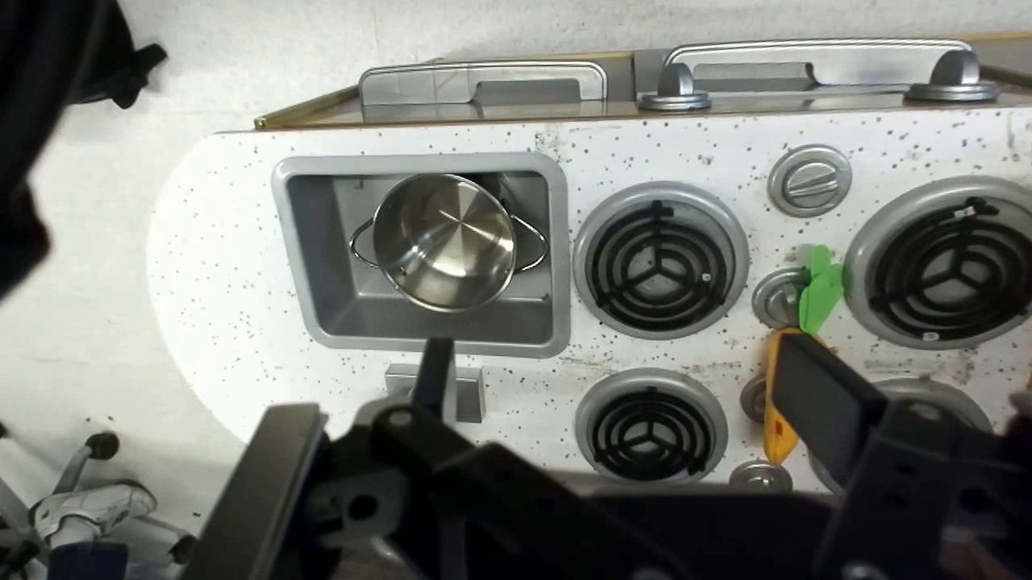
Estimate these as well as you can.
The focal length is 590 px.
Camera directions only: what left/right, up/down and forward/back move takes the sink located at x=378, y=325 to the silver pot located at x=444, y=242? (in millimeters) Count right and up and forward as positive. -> 70, 75, -48
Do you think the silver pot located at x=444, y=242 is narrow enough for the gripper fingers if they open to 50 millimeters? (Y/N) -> N
